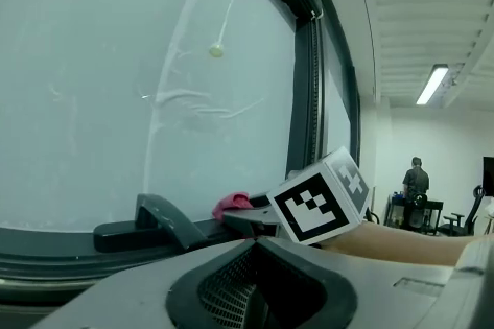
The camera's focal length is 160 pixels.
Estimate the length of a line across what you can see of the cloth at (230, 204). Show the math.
Actual size ~ 6.6 cm
Endpoints: (212, 213), (249, 197)
Apparent size = sqrt((249 - 212)**2 + (213 - 197)**2) = 40 px
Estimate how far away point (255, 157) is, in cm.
36.4
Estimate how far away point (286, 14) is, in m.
0.461
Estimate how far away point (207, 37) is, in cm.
24.5
